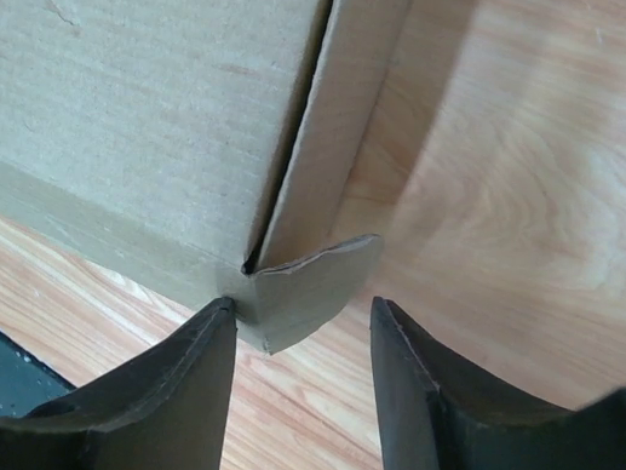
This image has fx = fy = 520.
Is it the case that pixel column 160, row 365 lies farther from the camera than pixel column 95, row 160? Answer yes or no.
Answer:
No.
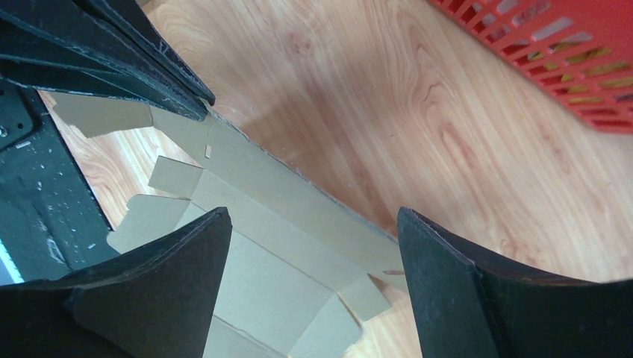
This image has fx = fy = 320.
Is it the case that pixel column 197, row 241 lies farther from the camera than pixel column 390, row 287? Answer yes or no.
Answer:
No.
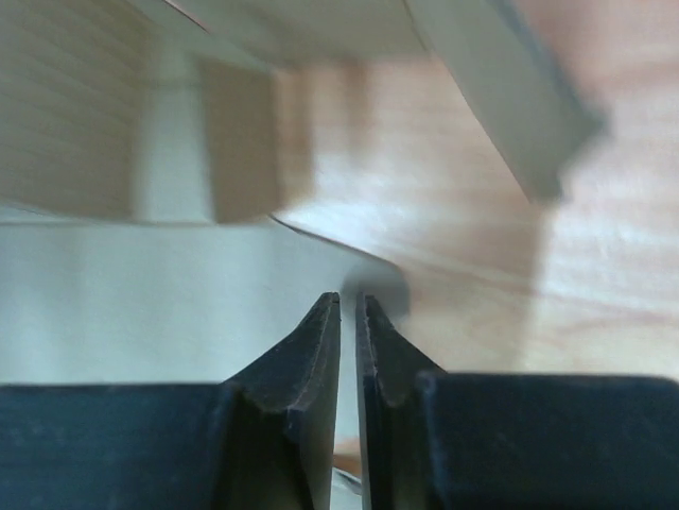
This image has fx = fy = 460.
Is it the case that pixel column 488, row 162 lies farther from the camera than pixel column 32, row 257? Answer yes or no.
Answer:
No.
